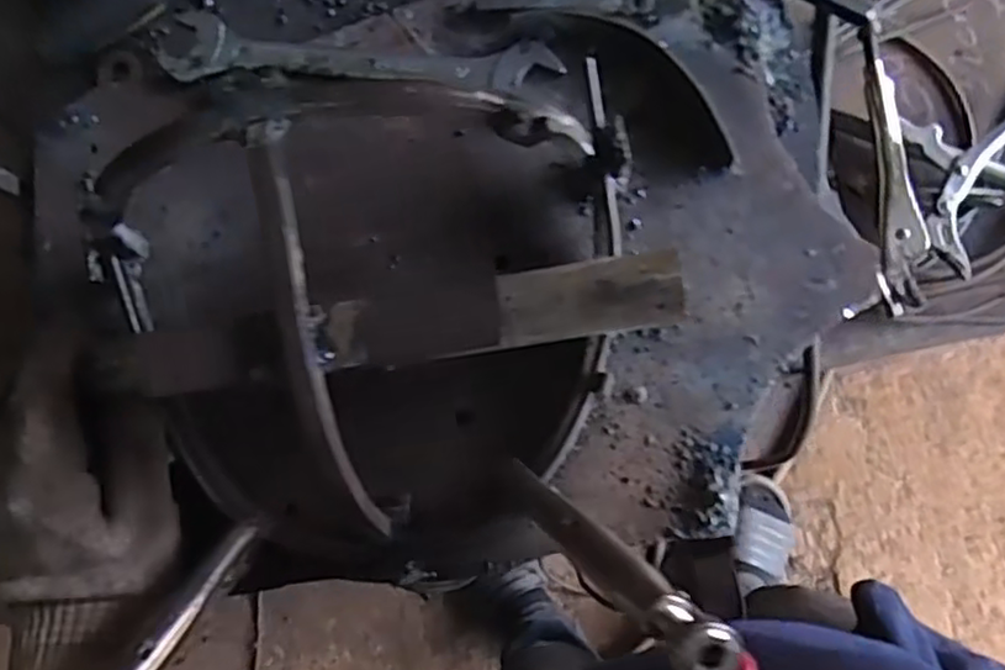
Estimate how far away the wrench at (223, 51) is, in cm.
41.1
